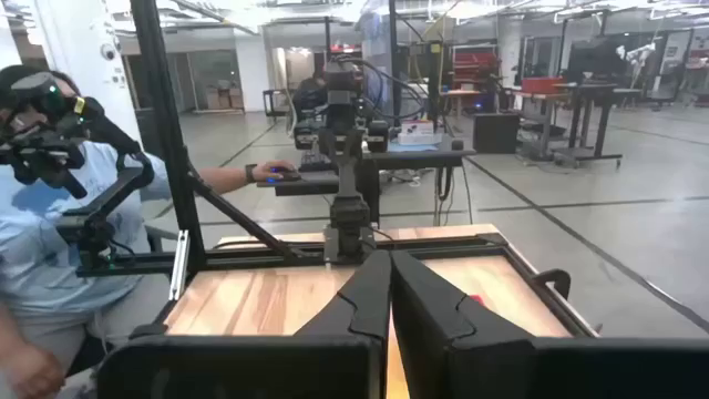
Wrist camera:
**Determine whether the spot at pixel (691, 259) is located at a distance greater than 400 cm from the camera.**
nope

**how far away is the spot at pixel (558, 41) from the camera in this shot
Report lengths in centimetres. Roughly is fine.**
Roughly 402 cm.

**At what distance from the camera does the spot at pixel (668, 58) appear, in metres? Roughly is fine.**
Somewhere near 4.15 m.

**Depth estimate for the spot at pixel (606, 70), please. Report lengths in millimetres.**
Approximately 4009 mm.

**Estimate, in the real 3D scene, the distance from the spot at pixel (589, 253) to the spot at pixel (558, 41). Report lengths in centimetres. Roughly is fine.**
Roughly 283 cm in a straight line.

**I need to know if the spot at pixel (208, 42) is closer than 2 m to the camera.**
nope

